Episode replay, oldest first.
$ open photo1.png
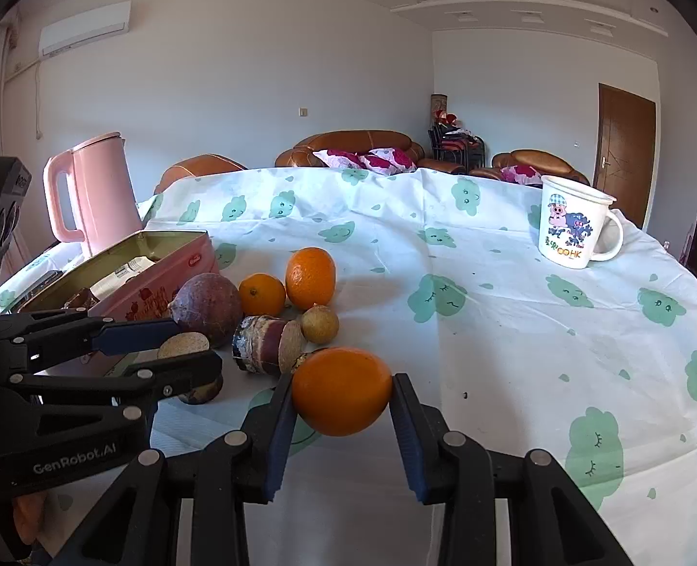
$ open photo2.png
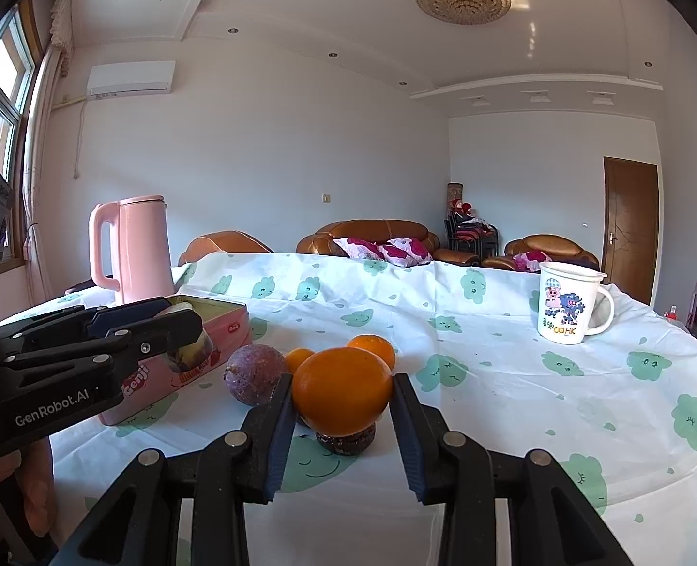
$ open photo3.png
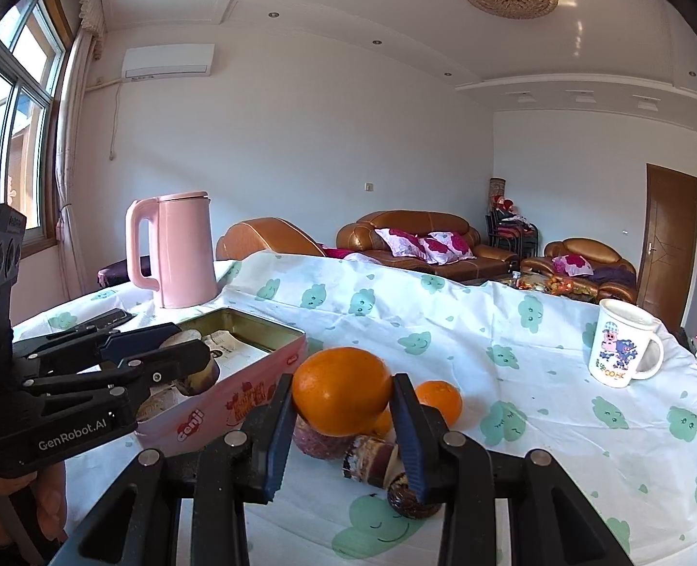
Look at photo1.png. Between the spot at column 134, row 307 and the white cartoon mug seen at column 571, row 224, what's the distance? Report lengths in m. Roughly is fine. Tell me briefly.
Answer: Looks like 0.4 metres.
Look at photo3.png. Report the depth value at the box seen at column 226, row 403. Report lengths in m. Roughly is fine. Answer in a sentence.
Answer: Its depth is about 0.2 metres.
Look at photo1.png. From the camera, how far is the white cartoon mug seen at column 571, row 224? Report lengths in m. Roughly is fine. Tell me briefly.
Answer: Close to 0.3 metres.
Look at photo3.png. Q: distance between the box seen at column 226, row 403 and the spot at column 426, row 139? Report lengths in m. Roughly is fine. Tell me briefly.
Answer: Best guess: 3.9 metres.
